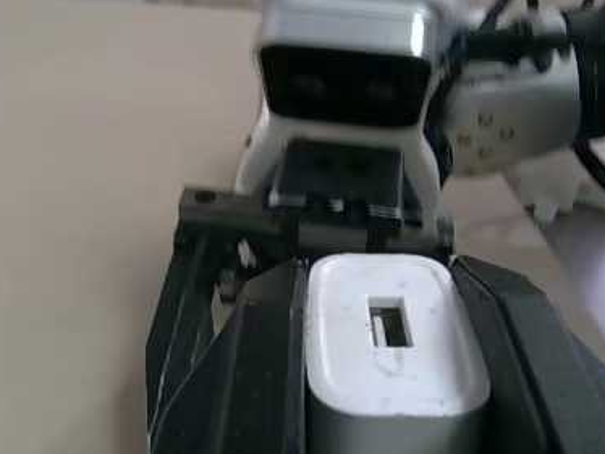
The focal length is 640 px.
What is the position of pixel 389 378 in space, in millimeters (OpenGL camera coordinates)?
(10, -18, -74)

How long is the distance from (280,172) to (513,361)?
123 mm

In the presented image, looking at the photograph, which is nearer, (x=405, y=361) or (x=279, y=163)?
(x=405, y=361)

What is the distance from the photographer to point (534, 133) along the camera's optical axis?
0.262 m

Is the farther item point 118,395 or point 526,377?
point 118,395

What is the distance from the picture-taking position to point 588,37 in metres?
0.250

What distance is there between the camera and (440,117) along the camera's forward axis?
24.9 cm

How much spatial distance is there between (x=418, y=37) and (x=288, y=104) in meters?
0.047

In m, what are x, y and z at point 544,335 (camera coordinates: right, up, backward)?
(0.028, -0.013, -0.073)

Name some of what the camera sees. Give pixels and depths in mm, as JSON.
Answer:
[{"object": "white charger", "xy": [385, 341], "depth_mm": 81}]

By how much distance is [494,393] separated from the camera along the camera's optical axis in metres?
0.072

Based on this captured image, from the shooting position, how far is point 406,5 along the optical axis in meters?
0.141

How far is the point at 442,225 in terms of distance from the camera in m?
0.189

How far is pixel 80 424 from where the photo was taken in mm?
188

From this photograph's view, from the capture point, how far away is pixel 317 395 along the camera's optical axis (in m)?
0.071

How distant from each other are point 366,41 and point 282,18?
0.020 m

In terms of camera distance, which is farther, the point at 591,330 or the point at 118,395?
the point at 591,330
